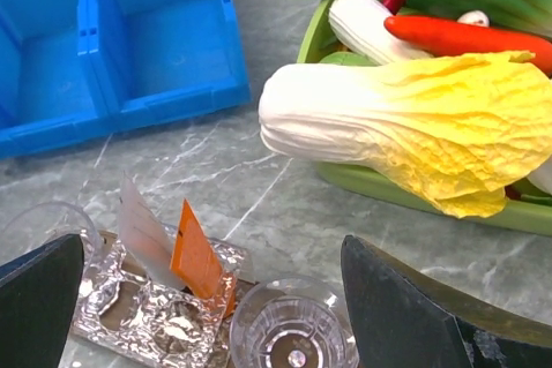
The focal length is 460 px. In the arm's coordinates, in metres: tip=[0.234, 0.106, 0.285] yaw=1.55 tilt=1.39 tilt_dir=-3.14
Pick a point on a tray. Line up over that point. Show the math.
Tray: pixel (521, 216)
Going straight down, the gripper lands at: (267, 362)
Offset right in the picture ~ 0.213 m
Offset up in the picture ~ 0.104 m
Picture right, in the arm's axes = (cos(yaw), sin(yaw)) = (cos(1.55), sin(1.55)) = (0.021, 1.000)
Picture up, in the arm's axes = (-sin(yaw), cos(yaw)) = (-1.000, 0.021)
Move = offset right * picture right + offset up * picture up = 0.213 * (0.021, 1.000) + 0.104 * (-1.000, 0.021) = (-0.100, 0.215) m
Target = tip + move = (0.234, 0.106) + (-0.100, 0.215) = (0.134, 0.321) m
Distance to move = sqrt((-0.100)**2 + 0.215**2) = 0.237 m
Lined up to begin with (within 0.02 m)? 0.237 >= 0.02, so no
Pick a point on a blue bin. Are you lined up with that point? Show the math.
Blue bin: pixel (103, 36)
Going straight down, the gripper lands at: (267, 362)
Offset right in the picture ~ -0.158 m
Offset up in the picture ~ 0.323 m
Picture right, in the arm's axes = (cos(yaw), sin(yaw)) = (cos(1.55), sin(1.55)) = (0.021, 1.000)
Picture up, in the arm's axes = (-sin(yaw), cos(yaw)) = (-1.000, 0.021)
Move = offset right * picture right + offset up * picture up = -0.158 * (0.021, 1.000) + 0.323 * (-1.000, 0.021) = (-0.326, -0.151) m
Target = tip + move = (0.234, 0.106) + (-0.326, -0.151) = (-0.092, -0.045) m
Distance to move = sqrt((-0.326)**2 + (-0.151)**2) = 0.359 m
Lined up (within 0.02 m)? 0.359 >= 0.02, so no
